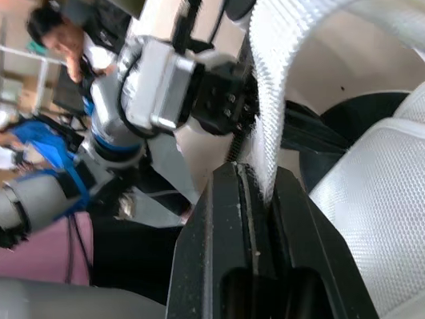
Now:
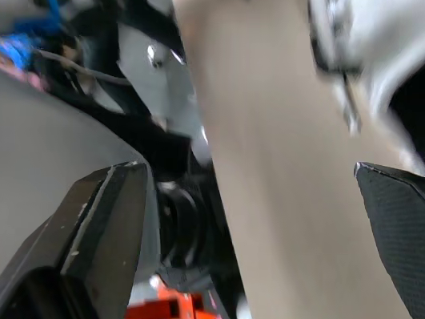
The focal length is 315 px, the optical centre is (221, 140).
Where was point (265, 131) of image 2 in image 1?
hidden
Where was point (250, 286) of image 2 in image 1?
out of view
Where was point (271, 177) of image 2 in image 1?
out of view
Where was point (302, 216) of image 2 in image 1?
out of view
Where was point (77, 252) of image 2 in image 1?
on the gripper
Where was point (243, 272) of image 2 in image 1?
out of view
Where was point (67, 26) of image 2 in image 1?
[94, 200]
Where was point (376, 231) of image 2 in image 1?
on the gripper
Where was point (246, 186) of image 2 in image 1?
out of view
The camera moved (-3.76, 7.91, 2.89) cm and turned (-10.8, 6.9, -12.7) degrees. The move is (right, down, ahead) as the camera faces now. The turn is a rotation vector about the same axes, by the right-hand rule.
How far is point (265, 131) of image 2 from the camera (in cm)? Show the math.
Match in image 1: hidden, so can't triangulate
Depth ~ 23.6 cm
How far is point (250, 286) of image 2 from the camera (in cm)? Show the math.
Match in image 1: out of view, so can't triangulate
Depth ~ 20.9 cm
